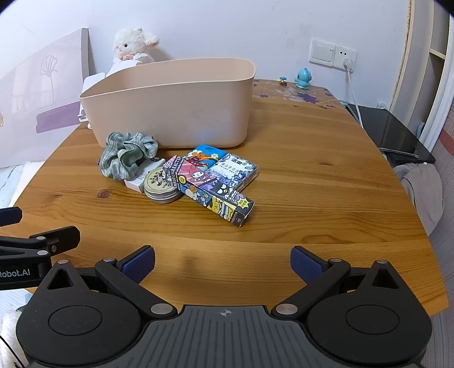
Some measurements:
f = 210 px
The cartoon-printed box at [196, 183] is approximately 3.4 centimeters in width.
The straight-line distance between the cartoon-printed box at [196, 183] and the beige plastic bin at [185, 102] is 11.9 centimeters.
